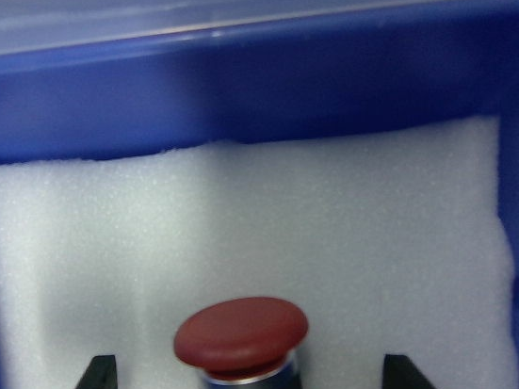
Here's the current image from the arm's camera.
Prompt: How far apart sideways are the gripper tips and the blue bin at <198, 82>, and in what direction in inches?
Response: 0.7 inches to the left

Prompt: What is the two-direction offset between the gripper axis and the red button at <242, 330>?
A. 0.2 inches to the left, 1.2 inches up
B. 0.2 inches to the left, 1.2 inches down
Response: A.

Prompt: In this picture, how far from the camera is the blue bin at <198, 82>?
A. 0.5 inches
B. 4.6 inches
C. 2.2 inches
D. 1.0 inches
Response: B.

